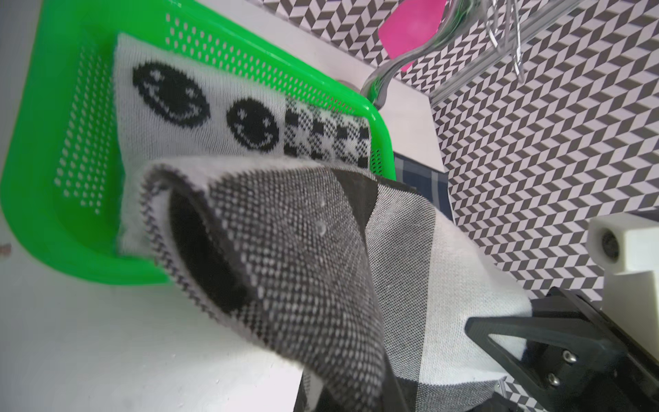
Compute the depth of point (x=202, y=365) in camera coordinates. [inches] The camera is 10.4 inches from point (x=202, y=365).
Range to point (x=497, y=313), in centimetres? Approximately 17.4 centimetres.
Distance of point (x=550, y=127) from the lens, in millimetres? It's roughly 566 millimetres from the lens.
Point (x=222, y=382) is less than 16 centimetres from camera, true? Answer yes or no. no
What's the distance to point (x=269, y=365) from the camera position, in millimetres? Its depth is about 310 millimetres.
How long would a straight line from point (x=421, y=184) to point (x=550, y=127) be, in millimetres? About 332 millimetres.
